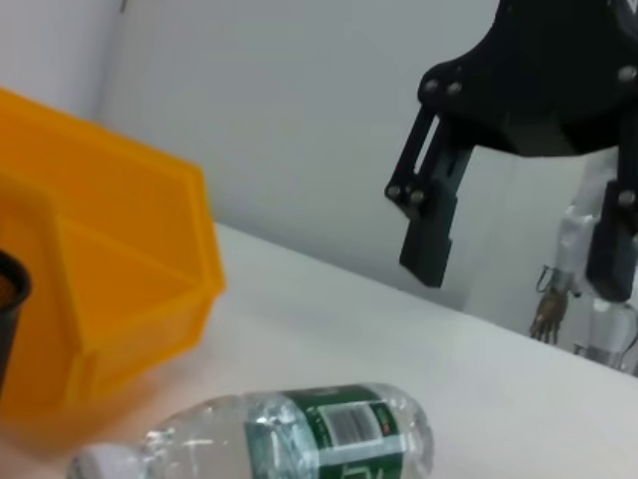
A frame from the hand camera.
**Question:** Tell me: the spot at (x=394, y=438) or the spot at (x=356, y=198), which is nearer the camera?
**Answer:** Looks like the spot at (x=394, y=438).

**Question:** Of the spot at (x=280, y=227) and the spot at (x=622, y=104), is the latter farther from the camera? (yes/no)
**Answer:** no

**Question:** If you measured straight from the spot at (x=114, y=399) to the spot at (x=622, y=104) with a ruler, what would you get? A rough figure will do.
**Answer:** Close to 0.30 m.

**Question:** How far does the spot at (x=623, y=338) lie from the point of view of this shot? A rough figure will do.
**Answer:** 1.84 m, roughly.

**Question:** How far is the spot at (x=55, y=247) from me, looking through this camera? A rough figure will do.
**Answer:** It's 0.39 m away.

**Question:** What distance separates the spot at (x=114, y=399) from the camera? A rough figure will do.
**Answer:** Looks like 0.49 m.

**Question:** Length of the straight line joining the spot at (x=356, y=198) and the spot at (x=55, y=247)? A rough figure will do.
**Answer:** The distance is about 0.48 m.

